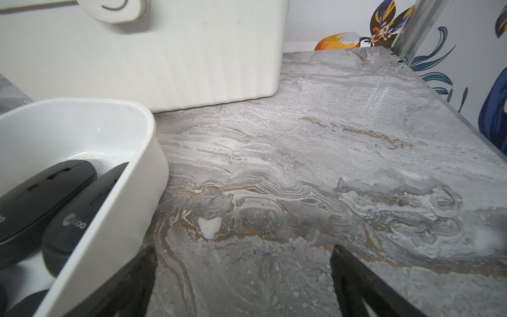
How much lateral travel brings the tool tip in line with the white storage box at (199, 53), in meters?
Left: 0.053 meters

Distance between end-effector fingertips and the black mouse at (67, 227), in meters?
About 0.128 meters

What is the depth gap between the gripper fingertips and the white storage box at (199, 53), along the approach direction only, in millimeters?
About 159 millimeters

